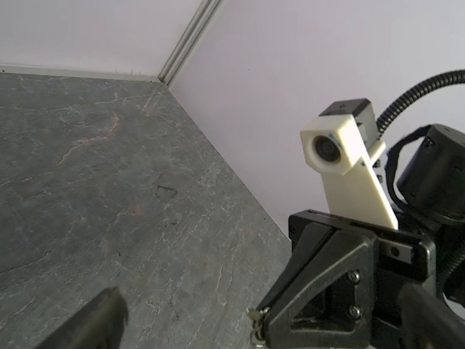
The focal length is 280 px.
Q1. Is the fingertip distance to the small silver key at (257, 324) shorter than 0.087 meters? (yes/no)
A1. Yes

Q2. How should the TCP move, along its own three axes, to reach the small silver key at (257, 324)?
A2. 0.001 meters right / 0.054 meters down / 0.028 meters forward

